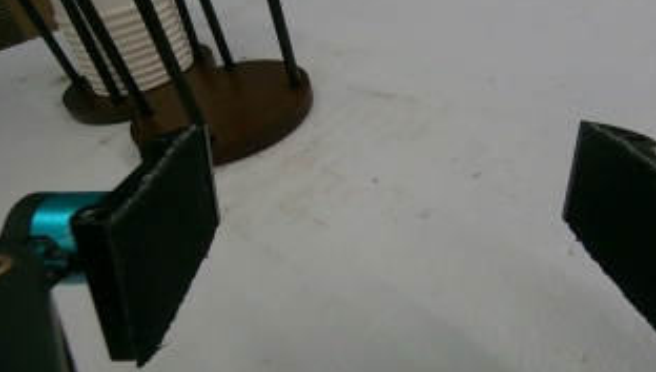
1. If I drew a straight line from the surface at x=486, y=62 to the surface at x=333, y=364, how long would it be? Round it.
21cm.
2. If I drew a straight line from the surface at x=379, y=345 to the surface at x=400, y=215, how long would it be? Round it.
6cm.
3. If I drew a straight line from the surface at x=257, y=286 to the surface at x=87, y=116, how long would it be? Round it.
20cm.
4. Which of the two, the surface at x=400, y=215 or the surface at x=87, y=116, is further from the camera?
The surface at x=87, y=116.
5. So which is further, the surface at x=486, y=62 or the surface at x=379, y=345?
The surface at x=486, y=62.
